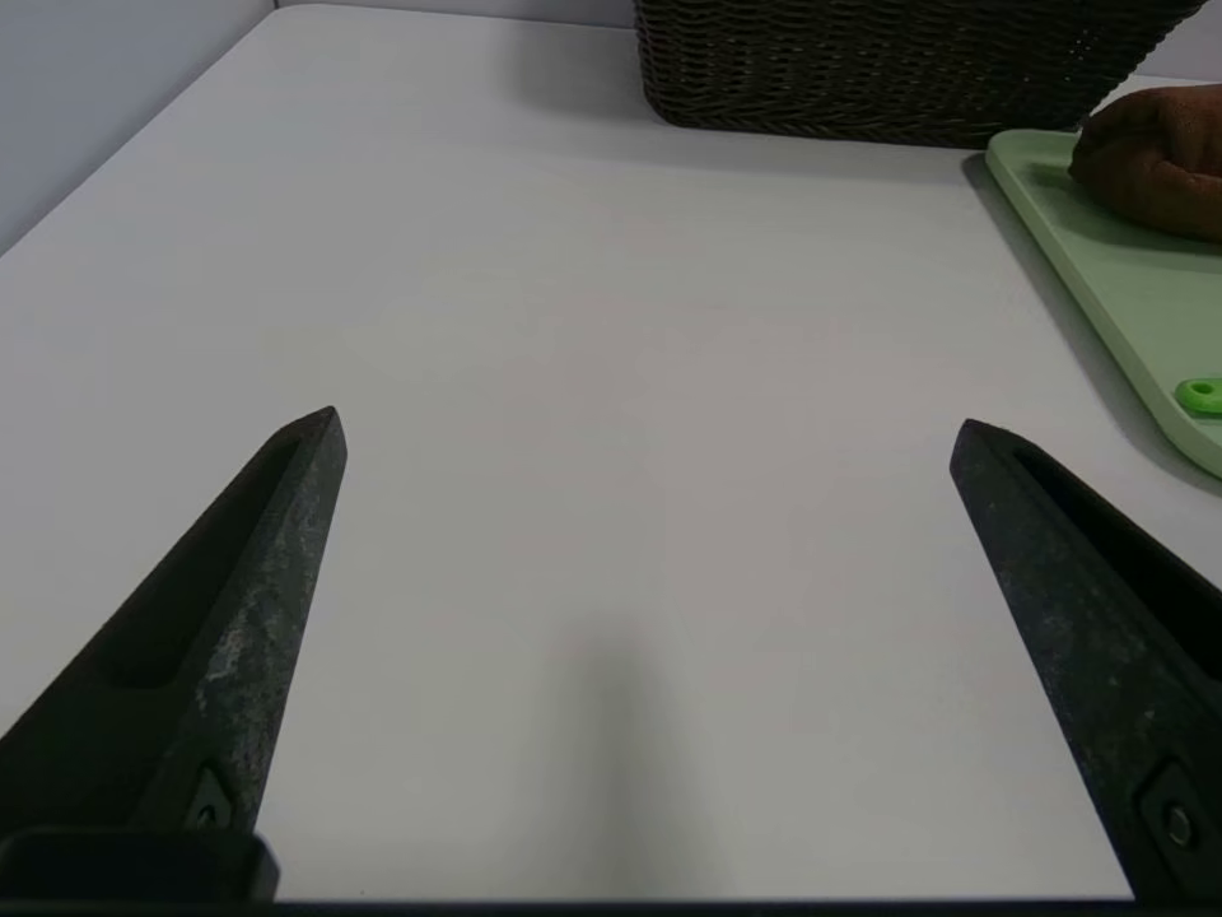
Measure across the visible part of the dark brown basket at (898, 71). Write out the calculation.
Physical size ≈ 23.8 cm
Edges: (642, 73), (1128, 73)
Size in the image = 1128 - 642 = 486 px
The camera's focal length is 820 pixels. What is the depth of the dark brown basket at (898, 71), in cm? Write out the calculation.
Distance = focal length * physical size / size in the image = 820 * 23.8 / 486 = 40.2 cm
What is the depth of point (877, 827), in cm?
17.5
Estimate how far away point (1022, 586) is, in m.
0.104
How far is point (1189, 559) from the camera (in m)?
0.237
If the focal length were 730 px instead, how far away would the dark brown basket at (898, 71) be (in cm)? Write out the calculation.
Distance = focal length * physical size / size in the image = 730 * 23.8 / 486 = 35.7 cm
